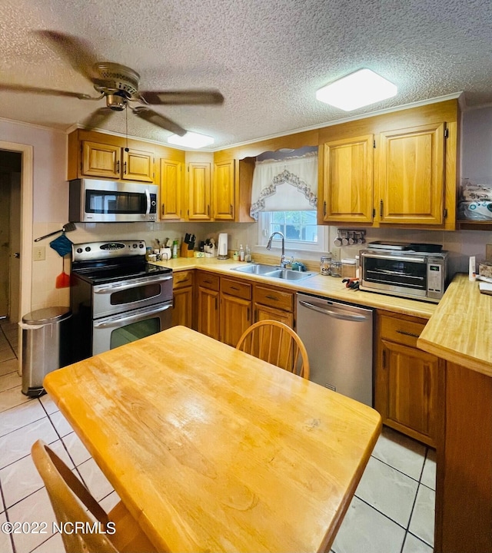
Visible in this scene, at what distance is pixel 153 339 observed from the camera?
64.1 inches

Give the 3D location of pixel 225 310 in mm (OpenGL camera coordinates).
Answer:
(-206, -346, -3162)

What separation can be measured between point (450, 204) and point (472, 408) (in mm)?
1426

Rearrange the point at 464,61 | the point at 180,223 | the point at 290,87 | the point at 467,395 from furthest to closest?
the point at 180,223, the point at 290,87, the point at 464,61, the point at 467,395

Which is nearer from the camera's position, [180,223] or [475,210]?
[475,210]

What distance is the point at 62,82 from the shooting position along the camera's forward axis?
1.89 metres

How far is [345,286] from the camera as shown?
2.49 m

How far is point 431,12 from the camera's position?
4.09 ft

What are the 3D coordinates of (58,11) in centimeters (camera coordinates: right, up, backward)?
(-76, 107, -125)

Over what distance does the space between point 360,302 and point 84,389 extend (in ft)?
5.59

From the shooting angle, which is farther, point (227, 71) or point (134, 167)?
point (134, 167)

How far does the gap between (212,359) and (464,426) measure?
0.99 meters

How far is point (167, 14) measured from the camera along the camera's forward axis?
1.28 metres

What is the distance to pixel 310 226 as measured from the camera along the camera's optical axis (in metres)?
3.22

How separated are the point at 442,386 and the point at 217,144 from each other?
9.92 ft

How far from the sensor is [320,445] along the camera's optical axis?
895 mm

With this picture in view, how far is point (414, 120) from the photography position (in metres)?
2.13

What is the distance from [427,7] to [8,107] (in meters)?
2.75

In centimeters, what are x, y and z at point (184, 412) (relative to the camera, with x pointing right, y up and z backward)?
(-20, -45, -103)

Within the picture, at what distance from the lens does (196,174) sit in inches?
143

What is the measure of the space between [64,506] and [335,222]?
8.02ft

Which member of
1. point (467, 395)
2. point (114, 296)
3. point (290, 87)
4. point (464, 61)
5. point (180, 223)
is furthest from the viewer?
point (180, 223)

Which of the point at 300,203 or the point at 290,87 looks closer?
the point at 290,87
